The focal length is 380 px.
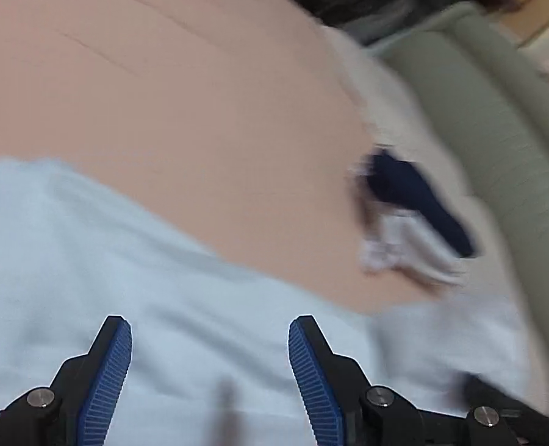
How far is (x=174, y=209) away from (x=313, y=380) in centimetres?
17.6

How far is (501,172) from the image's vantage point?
1024 millimetres

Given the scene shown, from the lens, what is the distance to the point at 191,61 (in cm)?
38.4

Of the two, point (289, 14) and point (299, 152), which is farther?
point (289, 14)

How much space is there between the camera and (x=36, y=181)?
0.528ft

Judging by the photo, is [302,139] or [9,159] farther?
[302,139]

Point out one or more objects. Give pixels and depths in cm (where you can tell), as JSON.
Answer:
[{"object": "pink bed", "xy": [125, 80], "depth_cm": 28.1}, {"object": "light blue garment", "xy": [107, 311]}]

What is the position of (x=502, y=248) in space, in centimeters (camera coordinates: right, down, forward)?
(65.1, 6.7, 92.8)

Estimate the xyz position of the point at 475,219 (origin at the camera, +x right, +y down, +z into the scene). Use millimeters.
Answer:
(533, -12, 898)

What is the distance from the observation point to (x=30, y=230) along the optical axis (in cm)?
14.6

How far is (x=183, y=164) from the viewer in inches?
10.94

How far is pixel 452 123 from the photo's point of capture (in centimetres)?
119.1

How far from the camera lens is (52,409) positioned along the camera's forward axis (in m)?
0.06

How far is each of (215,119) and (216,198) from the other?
0.10 meters

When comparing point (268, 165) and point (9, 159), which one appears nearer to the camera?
point (9, 159)

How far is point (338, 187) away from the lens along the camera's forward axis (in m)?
0.48

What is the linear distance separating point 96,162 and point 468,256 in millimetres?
521

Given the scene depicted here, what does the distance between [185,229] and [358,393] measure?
0.598ft
